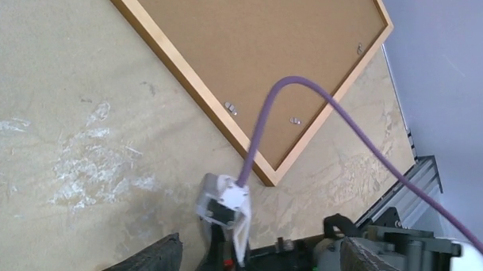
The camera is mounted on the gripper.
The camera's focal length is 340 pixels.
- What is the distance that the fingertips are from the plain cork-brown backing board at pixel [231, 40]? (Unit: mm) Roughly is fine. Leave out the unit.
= 380
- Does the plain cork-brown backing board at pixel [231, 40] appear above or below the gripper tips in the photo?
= above
